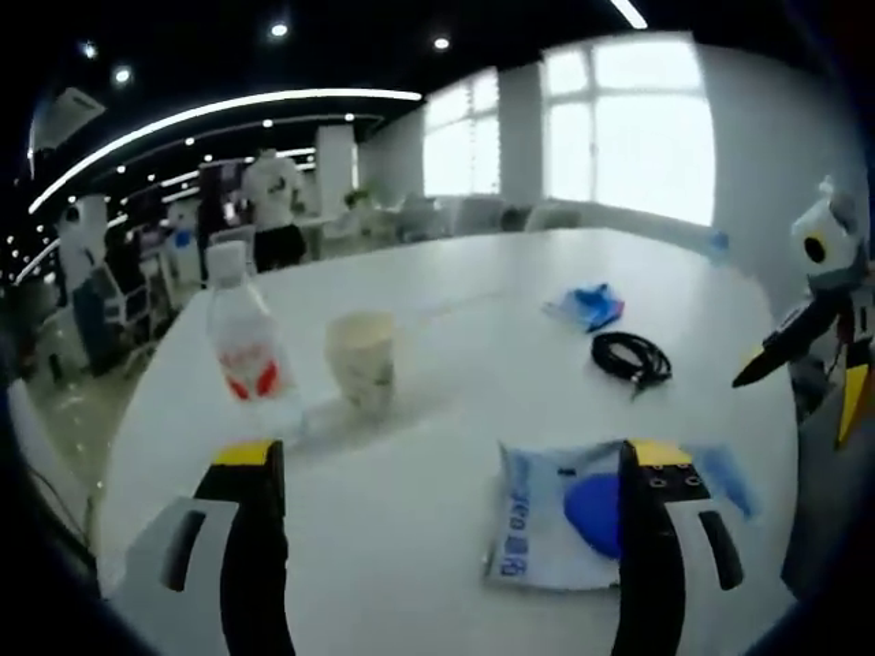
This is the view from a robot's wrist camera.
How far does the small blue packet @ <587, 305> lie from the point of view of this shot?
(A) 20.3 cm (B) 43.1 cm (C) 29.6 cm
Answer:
B
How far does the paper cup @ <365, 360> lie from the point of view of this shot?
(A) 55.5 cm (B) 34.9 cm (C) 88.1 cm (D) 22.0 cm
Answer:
D
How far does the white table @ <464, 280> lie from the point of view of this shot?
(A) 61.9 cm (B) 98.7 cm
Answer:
A
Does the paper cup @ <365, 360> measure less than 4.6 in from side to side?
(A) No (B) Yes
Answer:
B
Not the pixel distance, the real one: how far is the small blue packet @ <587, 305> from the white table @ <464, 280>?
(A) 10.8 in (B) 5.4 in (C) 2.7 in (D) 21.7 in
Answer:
A
